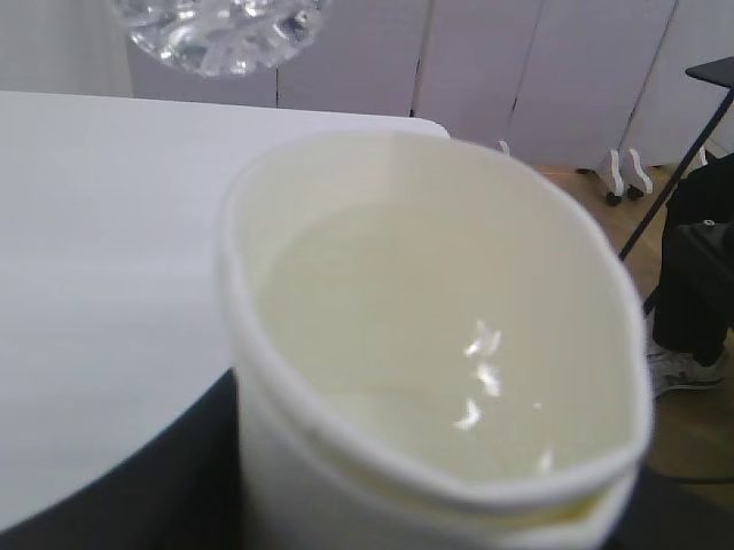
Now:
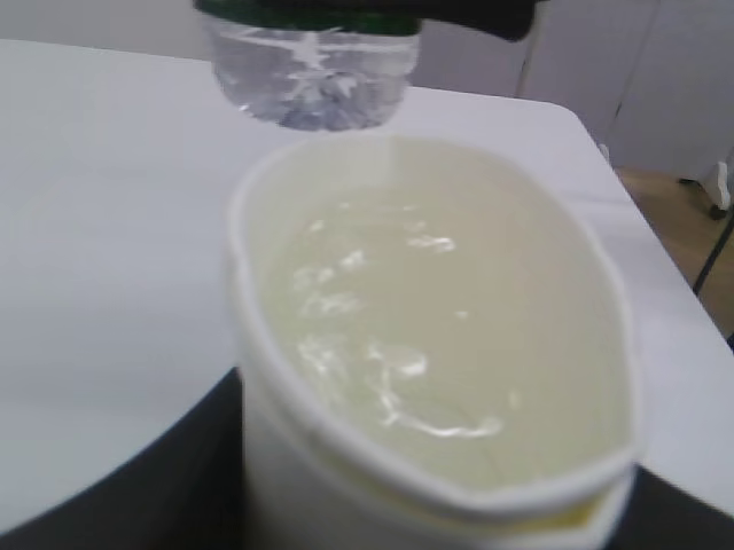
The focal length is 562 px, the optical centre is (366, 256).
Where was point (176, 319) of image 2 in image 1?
out of view
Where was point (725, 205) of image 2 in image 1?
[619, 191]
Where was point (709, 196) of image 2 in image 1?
[605, 184]
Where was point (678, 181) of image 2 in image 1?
[576, 171]
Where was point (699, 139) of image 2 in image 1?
[591, 129]
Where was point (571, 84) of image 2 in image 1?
[467, 84]
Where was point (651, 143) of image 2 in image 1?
[548, 137]
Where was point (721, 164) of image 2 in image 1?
[613, 152]
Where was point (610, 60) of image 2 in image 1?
[501, 58]
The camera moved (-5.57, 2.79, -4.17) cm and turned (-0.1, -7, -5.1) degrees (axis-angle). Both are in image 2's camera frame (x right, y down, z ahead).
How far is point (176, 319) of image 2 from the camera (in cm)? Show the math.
In image 1: out of view, so can't triangulate
Estimated depth ≈ 28.3 cm
